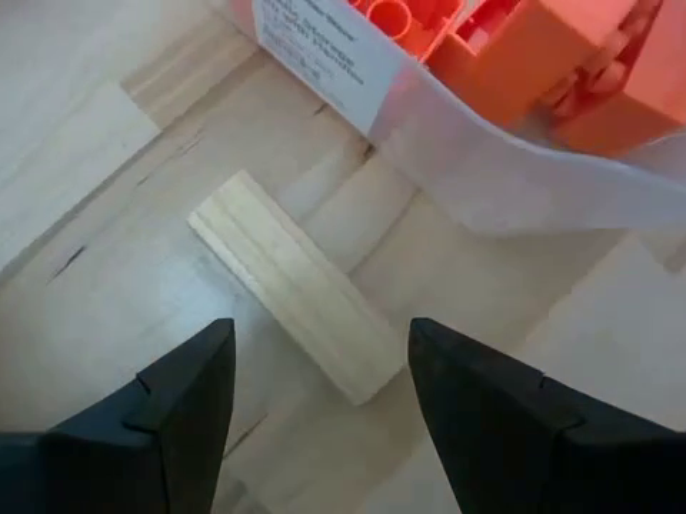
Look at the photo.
**Question:** lateral offset of the light wood brick at (300, 303) from the gripper fingers?
**Answer:** Left 0.004 metres

**Question:** what depth is the light wood brick at (300, 303) at
**Answer:** Roughly 0.136 metres

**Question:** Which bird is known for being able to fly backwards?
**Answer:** The hummingbird.

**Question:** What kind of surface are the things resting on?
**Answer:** They are on a light wooden surface made of joined planks with visible grain.

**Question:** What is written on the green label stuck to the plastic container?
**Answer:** The label is white, not green.

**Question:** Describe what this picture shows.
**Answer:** A plain wooden block lies between two dark gripper fingers, near a translucent plastic container holding orange toy bricks.

